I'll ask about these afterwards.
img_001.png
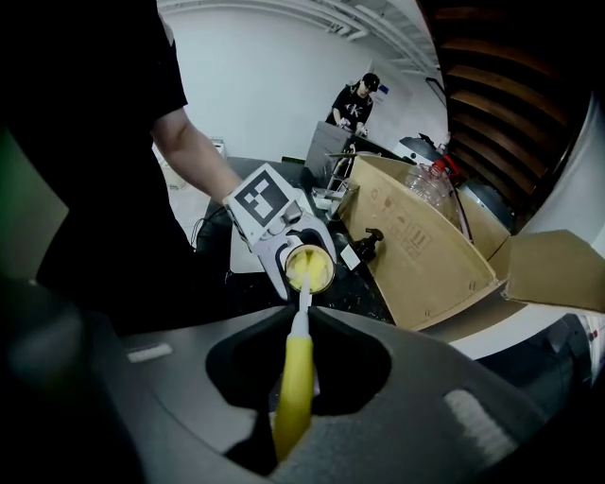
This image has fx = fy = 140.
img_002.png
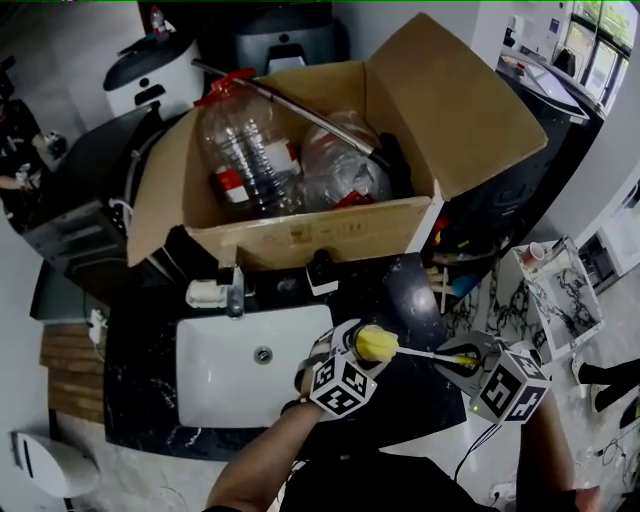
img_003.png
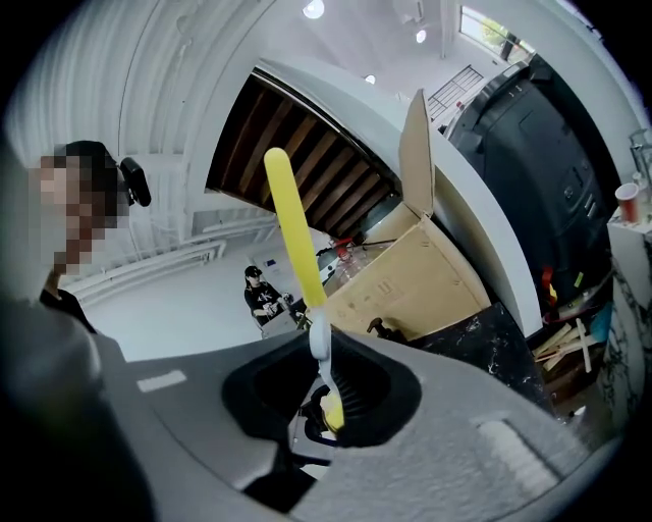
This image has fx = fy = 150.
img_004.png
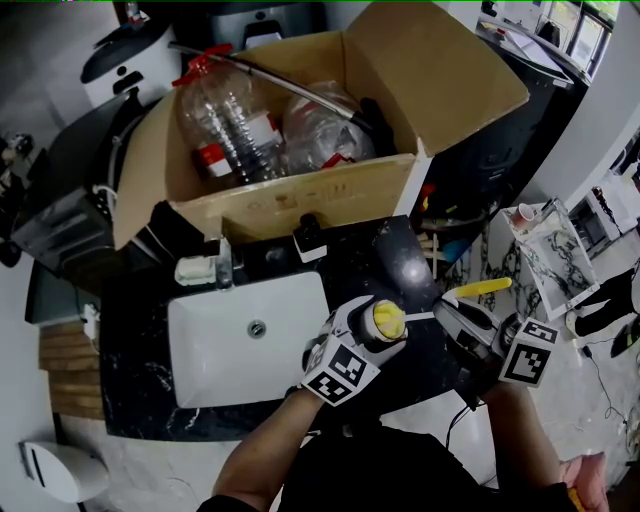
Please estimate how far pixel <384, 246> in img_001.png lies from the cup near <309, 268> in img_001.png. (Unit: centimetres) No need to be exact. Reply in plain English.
About 26 centimeters apart.

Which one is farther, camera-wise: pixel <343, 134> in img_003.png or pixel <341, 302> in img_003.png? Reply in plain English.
Pixel <343, 134> in img_003.png is further.

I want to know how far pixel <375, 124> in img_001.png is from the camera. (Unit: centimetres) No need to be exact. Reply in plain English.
It's roughly 197 centimeters from the lens.

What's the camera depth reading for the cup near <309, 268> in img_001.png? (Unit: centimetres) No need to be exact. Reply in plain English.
It's 21 centimeters away.

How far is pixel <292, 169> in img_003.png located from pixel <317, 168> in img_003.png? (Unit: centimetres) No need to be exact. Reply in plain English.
Roughly 28 centimeters.

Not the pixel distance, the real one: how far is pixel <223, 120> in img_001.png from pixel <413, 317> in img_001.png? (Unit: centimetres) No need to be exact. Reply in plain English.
Just about 262 centimeters.

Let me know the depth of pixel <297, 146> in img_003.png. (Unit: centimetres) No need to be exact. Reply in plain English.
Its depth is about 135 centimeters.

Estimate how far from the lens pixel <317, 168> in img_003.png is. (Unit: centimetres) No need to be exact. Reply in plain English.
It's about 164 centimeters away.

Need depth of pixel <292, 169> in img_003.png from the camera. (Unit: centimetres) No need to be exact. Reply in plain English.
Roughly 162 centimeters from the viewpoint.

